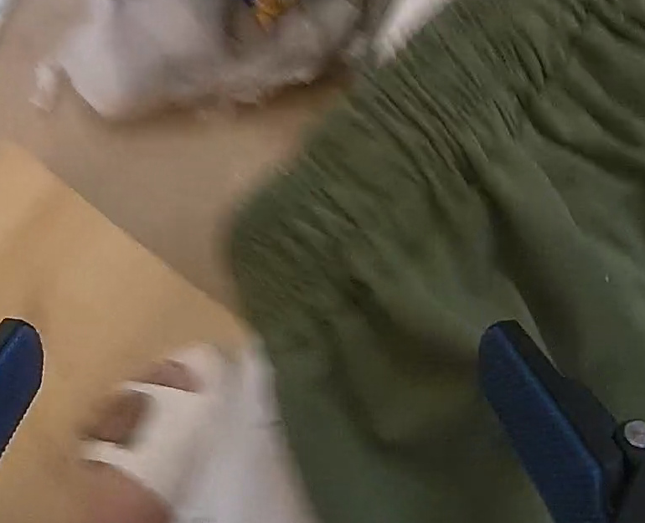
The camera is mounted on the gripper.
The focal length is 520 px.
Input: I want to know how far the spot at x=6, y=276 is from the camera.
Output: around 0.446 m
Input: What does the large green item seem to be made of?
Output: Fabric
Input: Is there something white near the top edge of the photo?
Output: Yes
Input: How much deeper does the spot at x=173, y=17 sit in the image than the point at x=622, y=410?
Output: around 0.415 m
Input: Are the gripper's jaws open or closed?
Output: Open
Input: What's the distance to the elastic waistband at x=433, y=109 from the camera position?
Output: around 0.133 m
